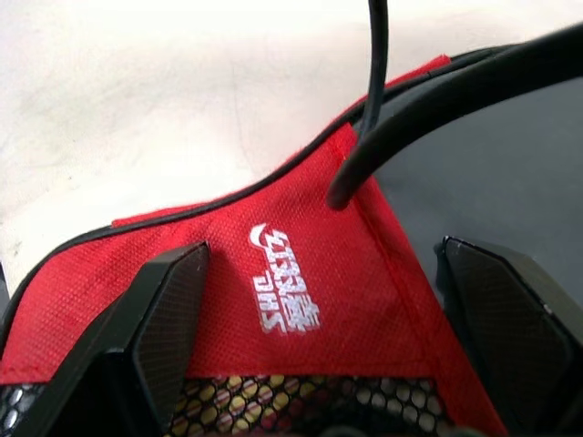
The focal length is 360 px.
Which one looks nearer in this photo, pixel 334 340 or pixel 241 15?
pixel 334 340

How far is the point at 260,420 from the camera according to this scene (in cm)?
8.7

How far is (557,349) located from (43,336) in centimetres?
11.2

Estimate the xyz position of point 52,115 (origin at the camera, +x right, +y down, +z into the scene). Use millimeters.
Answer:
(-106, -47, 160)

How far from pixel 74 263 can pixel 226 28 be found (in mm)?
141

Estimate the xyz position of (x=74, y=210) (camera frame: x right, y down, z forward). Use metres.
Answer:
(-0.079, -0.003, 0.132)

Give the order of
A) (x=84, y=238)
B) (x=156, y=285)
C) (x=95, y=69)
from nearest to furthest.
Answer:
(x=156, y=285) < (x=84, y=238) < (x=95, y=69)

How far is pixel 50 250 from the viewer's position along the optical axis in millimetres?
122

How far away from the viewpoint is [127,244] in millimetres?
107

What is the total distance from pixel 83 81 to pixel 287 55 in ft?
0.326

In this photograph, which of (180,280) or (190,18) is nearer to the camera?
(180,280)

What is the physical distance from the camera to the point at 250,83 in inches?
6.40

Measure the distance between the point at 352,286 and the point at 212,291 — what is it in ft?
0.123

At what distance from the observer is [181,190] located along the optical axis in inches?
5.26

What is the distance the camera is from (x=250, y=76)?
0.165m

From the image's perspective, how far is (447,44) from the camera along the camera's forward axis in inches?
6.68

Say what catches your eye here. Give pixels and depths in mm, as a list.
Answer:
- case [301, 274]: 96 mm

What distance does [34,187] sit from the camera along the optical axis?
13.9cm
